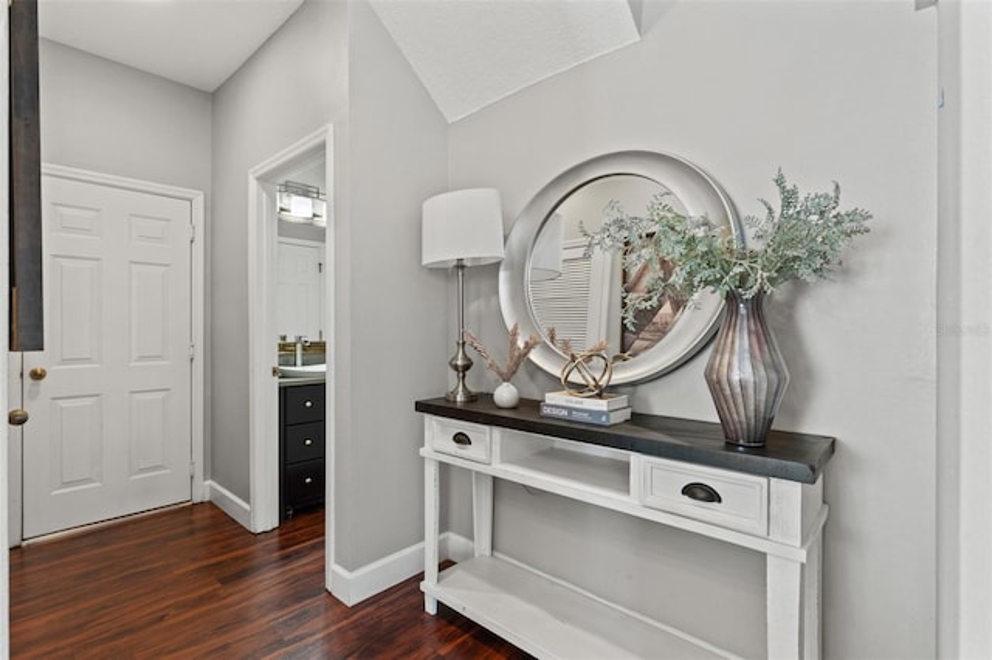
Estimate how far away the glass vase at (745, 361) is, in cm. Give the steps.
Opposite edges: (726, 297), (769, 433)
Real size ≈ 36.0 cm
Size in the image = sqrt((769 - 726)^2 + (433 - 297)^2) = 143 px
Focal length ≈ 480 px
Depth = focal length * real size / size in the image = 480 * 36.0 / 143 = 120.8 cm
